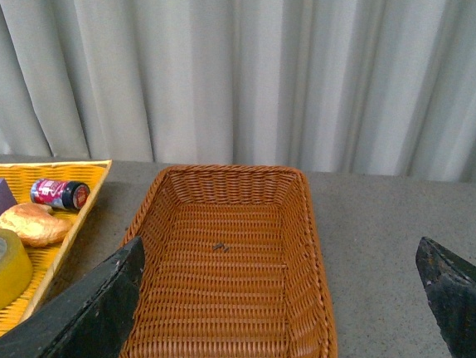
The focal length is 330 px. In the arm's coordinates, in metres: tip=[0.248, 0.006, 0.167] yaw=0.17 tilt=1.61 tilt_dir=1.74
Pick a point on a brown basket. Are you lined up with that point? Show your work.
Brown basket: at (222, 292)
Going straight down, the gripper lands: below the image
Offset right in the image ≈ -0.042 m
Offset up in the image ≈ 0.213 m
Image right, in the arm's axes = (cos(yaw), sin(yaw)) = (cos(0.17), sin(0.17)) = (0.986, 0.169)
Image up, in the arm's axes = (-sin(yaw), cos(yaw)) = (-0.169, 0.986)
Move = offset right * image right + offset up * image up = -0.042 * (0.986, 0.169) + 0.213 * (-0.169, 0.986) = (-0.077, 0.203) m
Goal = tip + move = (0.248, 0.006) + (-0.077, 0.203) = (0.171, 0.209) m
Distance to move = sqrt((-0.077)^2 + 0.203^2) = 0.217 m
Lined up (within 0.02 m)? 0.217 >= 0.02, so no
